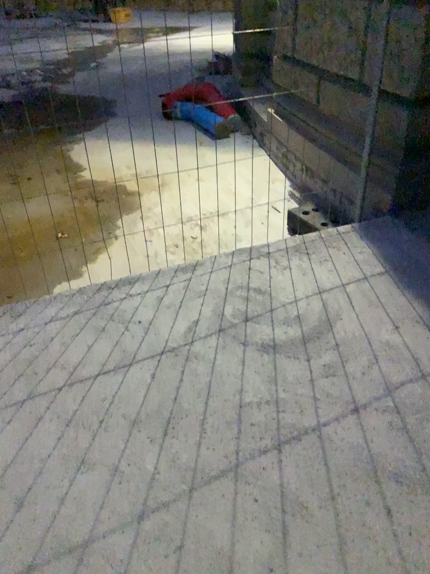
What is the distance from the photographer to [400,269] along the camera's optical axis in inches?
93.8

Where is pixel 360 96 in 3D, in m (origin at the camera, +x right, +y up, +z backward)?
(0.91, 1.14, -2.94)

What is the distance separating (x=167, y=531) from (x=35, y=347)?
104 centimetres

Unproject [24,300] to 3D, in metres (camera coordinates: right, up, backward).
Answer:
(-1.07, -0.11, -2.68)

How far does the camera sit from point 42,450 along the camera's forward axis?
1622mm

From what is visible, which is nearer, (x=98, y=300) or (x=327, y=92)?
(x=98, y=300)

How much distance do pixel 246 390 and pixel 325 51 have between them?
2.66m

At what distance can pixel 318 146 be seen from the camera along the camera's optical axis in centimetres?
362

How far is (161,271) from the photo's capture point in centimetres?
256

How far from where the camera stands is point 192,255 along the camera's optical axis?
122 inches

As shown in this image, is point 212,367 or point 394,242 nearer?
point 212,367

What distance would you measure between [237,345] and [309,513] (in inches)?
29.7

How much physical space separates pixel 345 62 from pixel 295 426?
248 centimetres

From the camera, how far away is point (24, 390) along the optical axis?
6.10 ft

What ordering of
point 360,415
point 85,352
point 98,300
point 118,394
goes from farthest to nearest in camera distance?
point 98,300
point 85,352
point 118,394
point 360,415

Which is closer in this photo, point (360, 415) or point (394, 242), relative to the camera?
point (360, 415)

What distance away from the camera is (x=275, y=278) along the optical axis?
239 centimetres

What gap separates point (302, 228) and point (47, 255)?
5.73 ft

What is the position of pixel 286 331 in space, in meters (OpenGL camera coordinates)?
(0.31, -0.22, -2.05)

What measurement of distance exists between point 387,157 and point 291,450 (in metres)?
2.02

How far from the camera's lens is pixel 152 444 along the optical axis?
5.30 ft

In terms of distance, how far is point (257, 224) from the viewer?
3525 mm

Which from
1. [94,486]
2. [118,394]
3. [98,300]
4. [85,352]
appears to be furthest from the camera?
[98,300]
